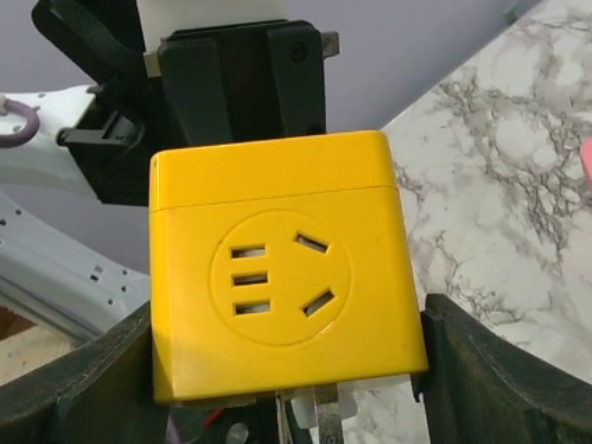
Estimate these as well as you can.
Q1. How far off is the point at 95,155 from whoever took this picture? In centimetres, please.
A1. 33 cm

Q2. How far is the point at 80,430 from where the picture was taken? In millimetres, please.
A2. 81 mm

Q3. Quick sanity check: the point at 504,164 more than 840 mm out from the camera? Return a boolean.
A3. false

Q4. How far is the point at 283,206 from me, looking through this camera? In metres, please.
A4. 0.12 m

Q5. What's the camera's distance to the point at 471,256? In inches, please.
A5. 21 in

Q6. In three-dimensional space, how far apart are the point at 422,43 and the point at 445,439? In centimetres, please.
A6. 76 cm

